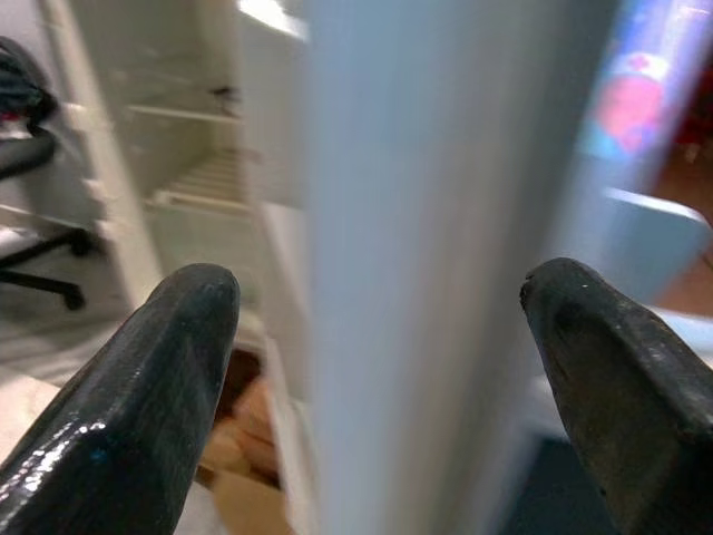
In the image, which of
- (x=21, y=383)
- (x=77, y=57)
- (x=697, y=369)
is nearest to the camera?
(x=697, y=369)

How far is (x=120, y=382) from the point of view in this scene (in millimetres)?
60

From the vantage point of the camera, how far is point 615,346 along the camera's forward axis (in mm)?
70

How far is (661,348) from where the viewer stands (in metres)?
0.07

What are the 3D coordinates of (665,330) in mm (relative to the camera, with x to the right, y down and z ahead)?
(50, 11, 70)

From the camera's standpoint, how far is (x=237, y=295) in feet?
0.33

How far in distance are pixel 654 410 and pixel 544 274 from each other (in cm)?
3.7

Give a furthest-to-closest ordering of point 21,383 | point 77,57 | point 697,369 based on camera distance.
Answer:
point 21,383, point 77,57, point 697,369

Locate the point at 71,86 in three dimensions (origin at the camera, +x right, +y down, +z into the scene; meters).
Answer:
(-0.442, -0.272, 0.697)

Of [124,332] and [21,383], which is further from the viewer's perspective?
[21,383]

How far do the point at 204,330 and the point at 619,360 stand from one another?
68 mm

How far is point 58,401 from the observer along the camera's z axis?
0.06 metres

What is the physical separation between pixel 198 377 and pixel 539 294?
6.8 cm

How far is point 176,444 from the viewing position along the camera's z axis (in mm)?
68

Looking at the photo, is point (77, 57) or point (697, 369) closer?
point (697, 369)

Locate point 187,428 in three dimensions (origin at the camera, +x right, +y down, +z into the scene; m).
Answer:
(-0.027, 0.027, 0.071)

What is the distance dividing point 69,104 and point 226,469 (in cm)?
71.2

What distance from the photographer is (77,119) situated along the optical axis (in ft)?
2.35

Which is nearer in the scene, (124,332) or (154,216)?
(124,332)

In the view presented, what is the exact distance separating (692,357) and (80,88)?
84.4cm

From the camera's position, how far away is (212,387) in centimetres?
8.4

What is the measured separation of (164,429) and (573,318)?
71mm

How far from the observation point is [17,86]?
42.99 inches
